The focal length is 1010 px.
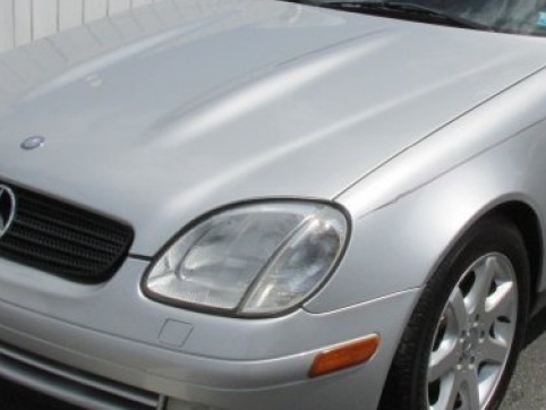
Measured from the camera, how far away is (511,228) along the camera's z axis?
289 cm

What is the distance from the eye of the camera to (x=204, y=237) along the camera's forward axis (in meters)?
2.42

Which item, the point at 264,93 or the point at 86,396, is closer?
the point at 86,396

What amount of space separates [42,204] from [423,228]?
0.97 m

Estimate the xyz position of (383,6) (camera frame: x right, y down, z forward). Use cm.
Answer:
(41, -74, 373)

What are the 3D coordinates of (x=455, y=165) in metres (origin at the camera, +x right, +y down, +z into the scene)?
(0.48, -0.10, 2.67)

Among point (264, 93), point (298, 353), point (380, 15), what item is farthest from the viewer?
point (380, 15)

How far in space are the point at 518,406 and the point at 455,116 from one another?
3.42ft

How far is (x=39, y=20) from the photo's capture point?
6031 mm

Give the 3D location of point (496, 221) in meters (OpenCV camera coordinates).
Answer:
(0.62, 0.05, 2.82)

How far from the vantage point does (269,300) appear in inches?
92.7

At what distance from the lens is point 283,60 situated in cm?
321

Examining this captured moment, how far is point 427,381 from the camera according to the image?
2.67 m

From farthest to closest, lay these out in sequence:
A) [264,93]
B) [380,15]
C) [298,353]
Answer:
[380,15], [264,93], [298,353]

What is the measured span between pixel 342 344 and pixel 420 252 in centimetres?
31

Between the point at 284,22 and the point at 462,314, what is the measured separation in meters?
1.38

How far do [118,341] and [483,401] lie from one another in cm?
118

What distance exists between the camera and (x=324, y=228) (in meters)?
2.41

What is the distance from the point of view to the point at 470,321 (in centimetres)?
283

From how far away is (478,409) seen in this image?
296 centimetres

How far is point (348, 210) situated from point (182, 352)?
514 mm

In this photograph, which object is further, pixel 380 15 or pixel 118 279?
pixel 380 15
